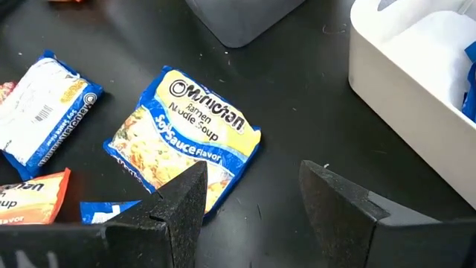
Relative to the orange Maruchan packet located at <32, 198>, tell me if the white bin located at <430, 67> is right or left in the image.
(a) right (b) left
a
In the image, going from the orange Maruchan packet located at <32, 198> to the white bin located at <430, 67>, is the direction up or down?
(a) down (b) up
b
